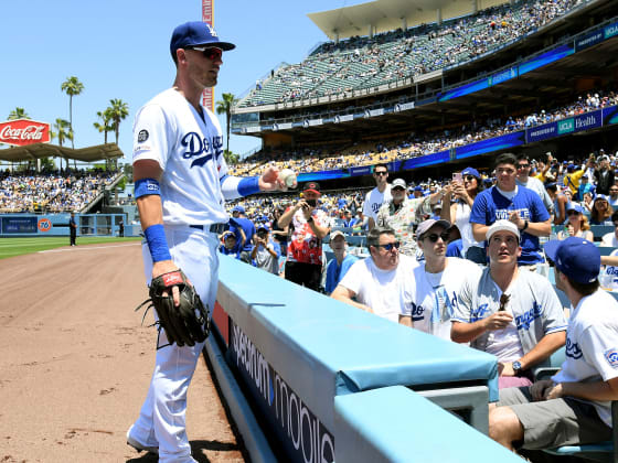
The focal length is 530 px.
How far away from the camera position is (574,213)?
7.52 meters

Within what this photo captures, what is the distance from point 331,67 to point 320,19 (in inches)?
269

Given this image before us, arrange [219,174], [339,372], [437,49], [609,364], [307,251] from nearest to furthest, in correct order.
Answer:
[339,372] < [609,364] < [219,174] < [307,251] < [437,49]

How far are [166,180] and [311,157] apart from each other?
49857mm

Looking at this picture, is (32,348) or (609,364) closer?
(609,364)

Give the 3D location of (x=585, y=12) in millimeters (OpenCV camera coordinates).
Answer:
(15094, -11972, 29130)

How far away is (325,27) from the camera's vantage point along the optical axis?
58.9 meters

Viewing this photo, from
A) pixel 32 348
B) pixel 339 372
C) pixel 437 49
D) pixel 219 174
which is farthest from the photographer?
pixel 437 49

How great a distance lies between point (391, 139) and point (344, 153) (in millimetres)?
4500

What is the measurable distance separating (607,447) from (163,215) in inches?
89.5

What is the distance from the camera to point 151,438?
8.58 feet

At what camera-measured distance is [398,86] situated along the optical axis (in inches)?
1770

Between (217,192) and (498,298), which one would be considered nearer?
(217,192)

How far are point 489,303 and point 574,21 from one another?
109 feet

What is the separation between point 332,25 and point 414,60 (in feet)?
49.6

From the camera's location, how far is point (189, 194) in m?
2.41

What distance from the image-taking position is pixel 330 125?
5048 centimetres

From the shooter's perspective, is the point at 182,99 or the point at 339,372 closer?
the point at 339,372

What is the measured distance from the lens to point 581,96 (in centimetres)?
3052

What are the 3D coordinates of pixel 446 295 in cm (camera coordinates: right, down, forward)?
(89, 42, 342)

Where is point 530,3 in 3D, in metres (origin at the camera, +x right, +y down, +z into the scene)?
(16.69, -17.21, 40.13)

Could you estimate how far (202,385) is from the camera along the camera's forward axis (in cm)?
420

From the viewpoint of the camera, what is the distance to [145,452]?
9.42 ft
